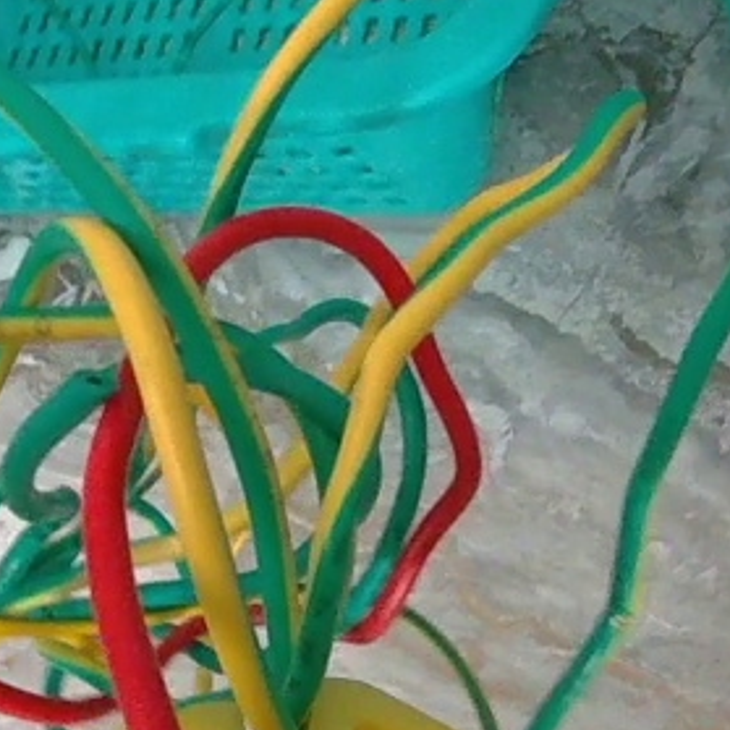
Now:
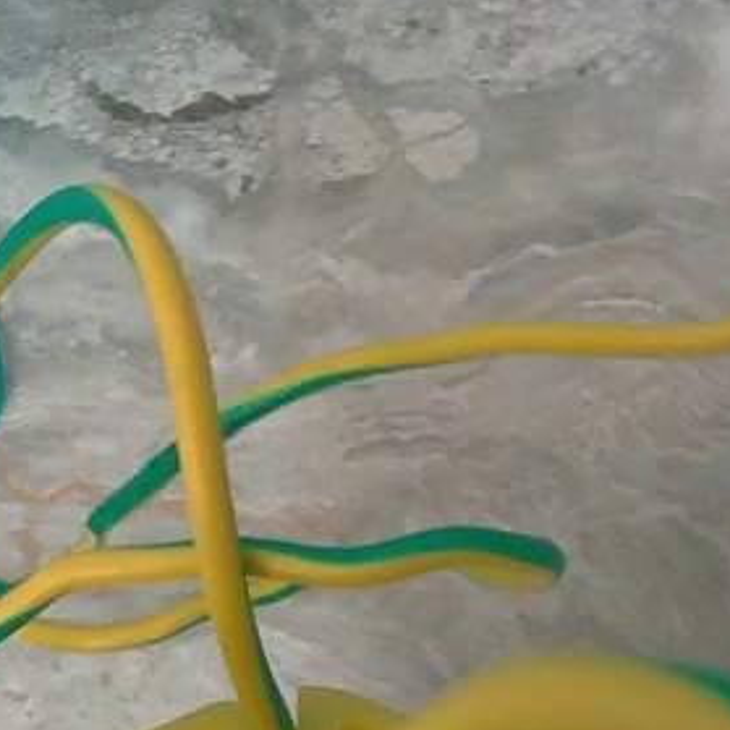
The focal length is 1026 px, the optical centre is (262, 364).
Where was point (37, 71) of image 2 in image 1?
[568, 288]
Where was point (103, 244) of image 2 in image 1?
[598, 444]
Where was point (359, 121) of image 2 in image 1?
out of view
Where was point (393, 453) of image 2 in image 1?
out of view
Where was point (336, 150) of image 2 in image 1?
out of view
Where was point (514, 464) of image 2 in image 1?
out of view
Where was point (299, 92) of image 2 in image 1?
out of view
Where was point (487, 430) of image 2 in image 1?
out of view
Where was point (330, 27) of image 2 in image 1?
out of view
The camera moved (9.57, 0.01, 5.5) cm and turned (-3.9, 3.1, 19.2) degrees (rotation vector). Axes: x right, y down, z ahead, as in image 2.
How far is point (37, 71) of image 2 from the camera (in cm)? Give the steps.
In image 1: (568, 288)
Lens distortion: small
With the camera's turn undone = (568, 288) rotated by (3.9, -3.1, -19.2) degrees = (459, 133)
Parallax in x = 459 - 37 = 422 px
Pixels from centre = 459 - 262 = 197 px
Depth = (focal length * move right - pixels from centre * move ahead) / parallax = (1026 * 9.57 - 197 * 5.5) / 422 = (9818.82 - 1083.5) / 422 = 8735.32 / 422 = 20.7 cm
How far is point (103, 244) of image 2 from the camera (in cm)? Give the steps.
In image 1: (598, 444)
Lens distortion: small
With the camera's turn undone = (598, 444) rotated by (3.9, -3.1, -19.2) degrees = (535, 271)
Parallax in x = 535 - 103 = 432 px
Pixels from centre = 535 - 262 = 273 px
Depth = (focal length * move right - pixels from centre * move ahead) / parallax = (1026 * 9.57 - 273 * 5.5) / 432 = (9818.82 - 1501.5) / 432 = 8317.32 / 432 = 19.3 cm
